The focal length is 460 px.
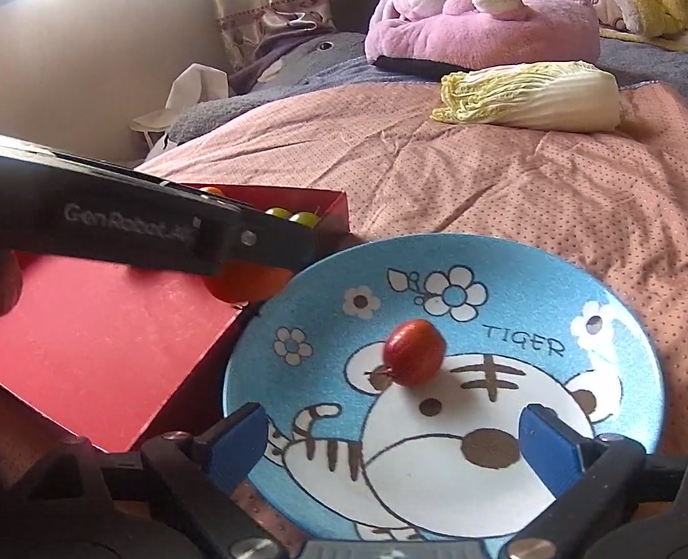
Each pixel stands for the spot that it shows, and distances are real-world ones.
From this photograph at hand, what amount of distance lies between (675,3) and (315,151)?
3.373 feet

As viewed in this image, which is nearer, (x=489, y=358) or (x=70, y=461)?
(x=70, y=461)

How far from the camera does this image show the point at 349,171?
42.4cm

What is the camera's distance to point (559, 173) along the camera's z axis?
365 millimetres

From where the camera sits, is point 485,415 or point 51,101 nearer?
point 485,415

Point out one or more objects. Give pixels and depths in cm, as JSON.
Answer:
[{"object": "plate", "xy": [633, 360], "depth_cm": 18.9}, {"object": "small red fruit", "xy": [414, 349], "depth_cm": 21.6}]

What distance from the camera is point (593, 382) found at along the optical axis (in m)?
0.20

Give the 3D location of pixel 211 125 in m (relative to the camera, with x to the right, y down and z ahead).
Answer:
(-0.287, -0.328, 0.938)

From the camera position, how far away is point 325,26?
1.41 m

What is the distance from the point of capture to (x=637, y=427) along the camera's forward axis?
16.1 centimetres

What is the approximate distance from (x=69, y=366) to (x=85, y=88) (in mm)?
1273

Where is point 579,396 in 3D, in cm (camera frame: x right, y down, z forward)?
(11.3, 5.7, 20.2)

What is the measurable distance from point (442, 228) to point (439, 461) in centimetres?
18.7

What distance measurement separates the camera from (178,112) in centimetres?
122.4

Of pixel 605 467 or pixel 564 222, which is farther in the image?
pixel 564 222

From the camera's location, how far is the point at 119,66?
1.26 metres

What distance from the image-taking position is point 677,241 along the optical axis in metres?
0.27

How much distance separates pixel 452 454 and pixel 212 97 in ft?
4.38
